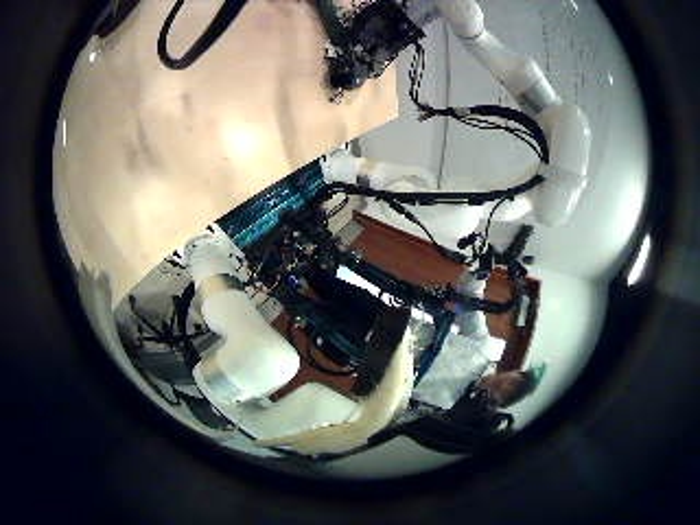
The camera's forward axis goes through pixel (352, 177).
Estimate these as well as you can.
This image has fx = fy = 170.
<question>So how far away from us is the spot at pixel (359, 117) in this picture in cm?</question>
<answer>53.2 centimeters</answer>
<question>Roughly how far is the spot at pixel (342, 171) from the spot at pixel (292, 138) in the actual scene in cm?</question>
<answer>18.4 centimeters</answer>
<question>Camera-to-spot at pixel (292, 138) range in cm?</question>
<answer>36.4 centimeters</answer>
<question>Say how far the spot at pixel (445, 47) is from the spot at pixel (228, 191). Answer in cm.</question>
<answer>122.2 centimeters</answer>
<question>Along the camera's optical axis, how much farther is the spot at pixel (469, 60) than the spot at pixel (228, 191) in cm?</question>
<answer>41.2 centimeters</answer>
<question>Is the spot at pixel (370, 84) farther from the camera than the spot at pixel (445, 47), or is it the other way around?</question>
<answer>the spot at pixel (445, 47)</answer>
